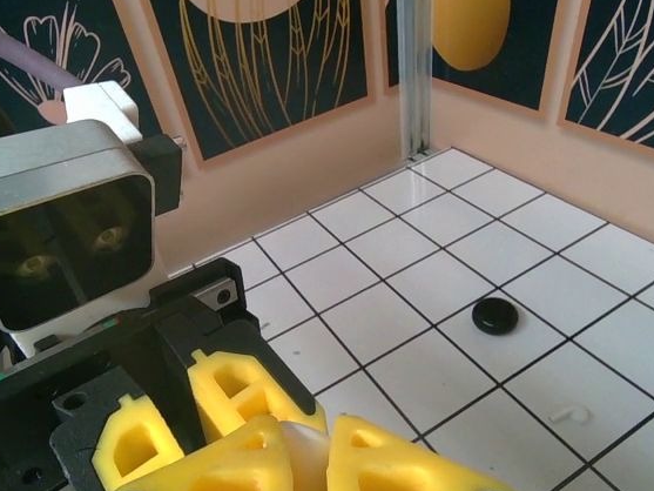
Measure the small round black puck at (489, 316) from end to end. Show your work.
Real span: about 5.1 cm
Edge pixels: (471, 316), (519, 316)
Apparent span = 519 - 471 = 48 px
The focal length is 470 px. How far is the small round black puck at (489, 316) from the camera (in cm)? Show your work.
Distance from the camera = focal length * real span / apparent span = 470 * 5.1 / 48 = 49.9 cm
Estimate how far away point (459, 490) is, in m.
0.063
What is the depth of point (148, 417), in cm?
12.2
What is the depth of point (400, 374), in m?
0.497
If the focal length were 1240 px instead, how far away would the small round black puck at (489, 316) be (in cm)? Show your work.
Distance from the camera = focal length * real span / apparent span = 1240 * 5.1 / 48 = 131.8 cm
